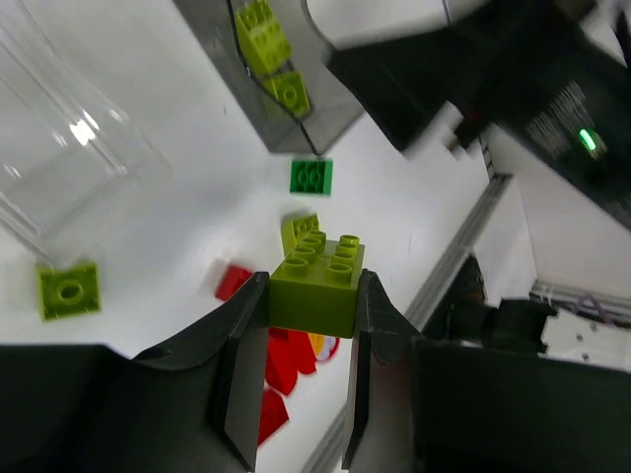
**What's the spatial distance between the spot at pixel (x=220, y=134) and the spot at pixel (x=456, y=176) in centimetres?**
38.5 centimeters.

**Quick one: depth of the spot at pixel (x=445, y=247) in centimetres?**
57.3 centimeters.

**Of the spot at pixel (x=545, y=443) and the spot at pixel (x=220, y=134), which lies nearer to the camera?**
The spot at pixel (x=545, y=443).

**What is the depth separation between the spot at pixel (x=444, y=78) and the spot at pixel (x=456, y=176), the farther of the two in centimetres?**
38.4 centimeters.

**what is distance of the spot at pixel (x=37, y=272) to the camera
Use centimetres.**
22.0 centimeters.

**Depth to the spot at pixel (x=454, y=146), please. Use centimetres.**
21.4 centimeters.

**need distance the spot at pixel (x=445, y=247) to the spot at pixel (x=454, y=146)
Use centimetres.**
38.2 centimeters.

